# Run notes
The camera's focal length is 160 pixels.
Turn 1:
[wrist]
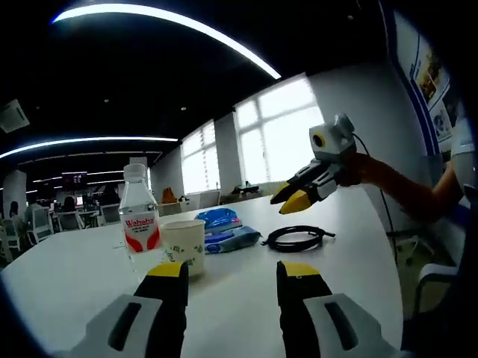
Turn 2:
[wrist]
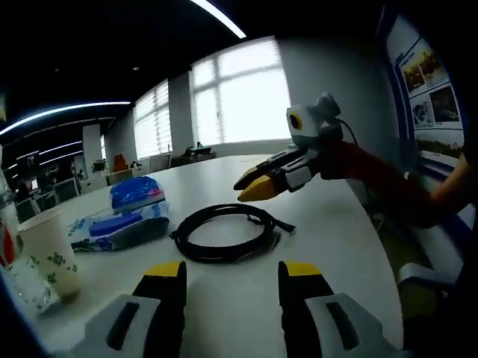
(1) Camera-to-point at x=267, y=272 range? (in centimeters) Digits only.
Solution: 13
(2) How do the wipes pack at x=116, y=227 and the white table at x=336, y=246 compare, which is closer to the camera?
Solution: white table
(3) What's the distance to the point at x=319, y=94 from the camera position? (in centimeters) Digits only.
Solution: 177
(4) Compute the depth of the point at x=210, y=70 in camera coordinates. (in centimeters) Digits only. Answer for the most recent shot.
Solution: 251
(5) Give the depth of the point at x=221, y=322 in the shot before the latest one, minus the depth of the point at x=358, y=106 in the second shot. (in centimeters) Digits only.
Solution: -142
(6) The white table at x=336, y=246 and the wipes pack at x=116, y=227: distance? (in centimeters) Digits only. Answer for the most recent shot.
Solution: 30
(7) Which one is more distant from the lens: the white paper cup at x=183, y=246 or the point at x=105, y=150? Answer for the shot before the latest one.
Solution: point at x=105, y=150
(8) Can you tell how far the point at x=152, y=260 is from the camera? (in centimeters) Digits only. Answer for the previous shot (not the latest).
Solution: 17
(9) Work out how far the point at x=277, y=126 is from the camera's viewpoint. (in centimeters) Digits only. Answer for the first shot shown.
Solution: 285
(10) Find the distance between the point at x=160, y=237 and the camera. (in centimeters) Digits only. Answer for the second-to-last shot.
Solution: 19
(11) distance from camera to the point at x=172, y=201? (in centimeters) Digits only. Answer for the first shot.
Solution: 342
